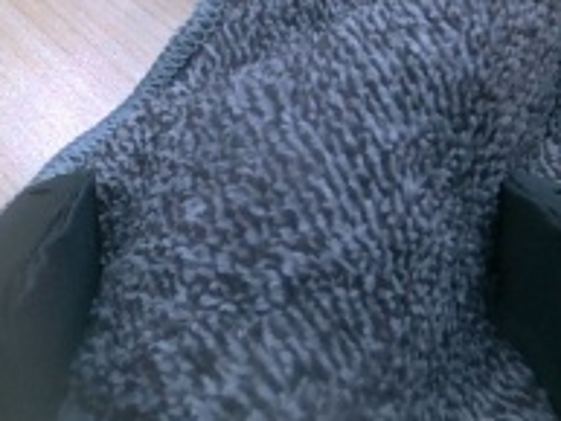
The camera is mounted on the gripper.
Find out if the spot at column 68, row 47 is farther than 10 inches from the camera
(Y/N)
Answer: N.
From the camera, how far is the spot at column 367, row 358 (inches)? Write numbers in words.
Answer: Three inches.
How far is the spot at column 382, row 42 from me, looking through this camera (inches)? Write numbers in words.
Answer: Three inches.
Give me the direct distance from the spot at column 62, row 190 to the spot at column 367, row 358. (Unit: inches) Write numbers in words.
Answer: Two inches.
Distance of the spot at column 382, row 393 from camera < 1 inch? (Y/N)
Answer: N.
What's the depth to the spot at column 225, row 172 (inches)? Write numbers in words.
Answer: Three inches.
Compute the depth of the spot at column 300, row 245 in camera coordinates. (Unit: inches) Write numbers in words.
Answer: Three inches.
how far the spot at column 68, row 47 from the spot at column 225, row 172
(Unit: inches) Write numbers in words.
Answer: Three inches.
